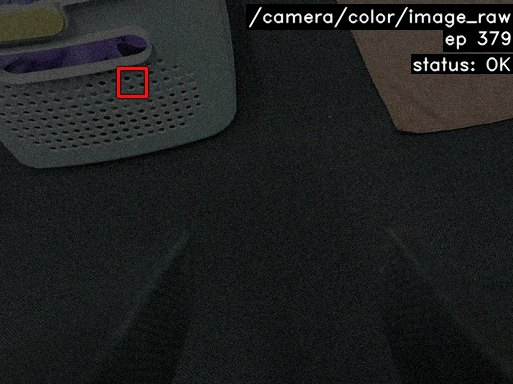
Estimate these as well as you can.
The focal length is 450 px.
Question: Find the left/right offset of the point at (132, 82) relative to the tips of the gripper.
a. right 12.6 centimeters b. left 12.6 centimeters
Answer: b

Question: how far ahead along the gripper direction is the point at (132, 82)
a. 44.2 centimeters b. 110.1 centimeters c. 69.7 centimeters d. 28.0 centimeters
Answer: d

